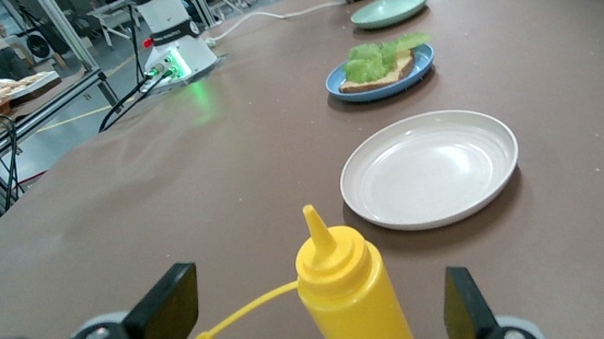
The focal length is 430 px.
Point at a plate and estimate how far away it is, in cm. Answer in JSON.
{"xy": [431, 168], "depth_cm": 48.7}
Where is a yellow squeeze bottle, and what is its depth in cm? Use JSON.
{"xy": [344, 283], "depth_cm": 20.3}
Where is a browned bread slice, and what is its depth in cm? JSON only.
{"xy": [405, 58], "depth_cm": 75.1}
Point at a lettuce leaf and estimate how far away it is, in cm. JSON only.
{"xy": [370, 61], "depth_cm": 75.3}
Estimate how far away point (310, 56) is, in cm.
100.8
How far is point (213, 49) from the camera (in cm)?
141.4
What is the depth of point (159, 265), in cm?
50.6
